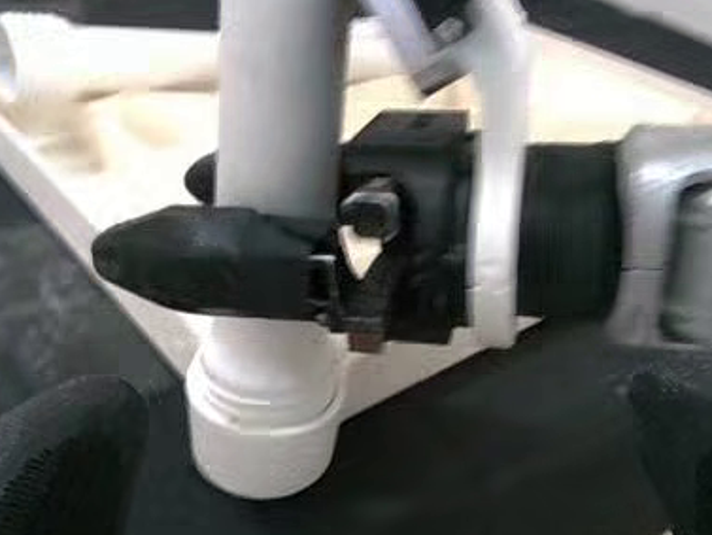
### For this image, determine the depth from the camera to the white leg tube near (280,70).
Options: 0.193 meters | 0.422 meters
0.193 meters

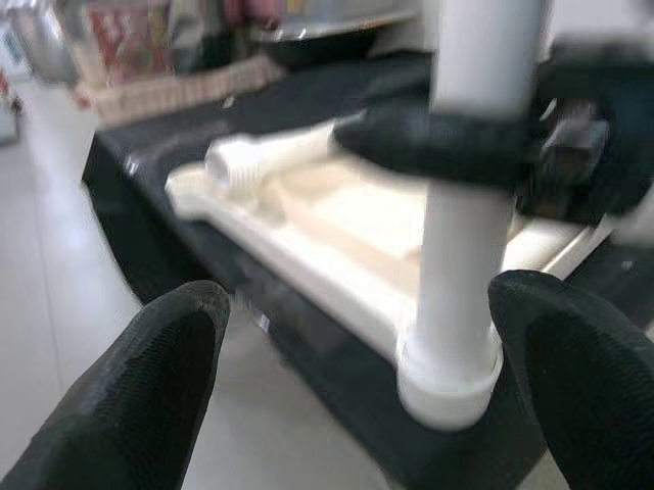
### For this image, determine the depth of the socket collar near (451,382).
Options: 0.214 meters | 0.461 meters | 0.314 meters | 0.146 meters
0.214 meters

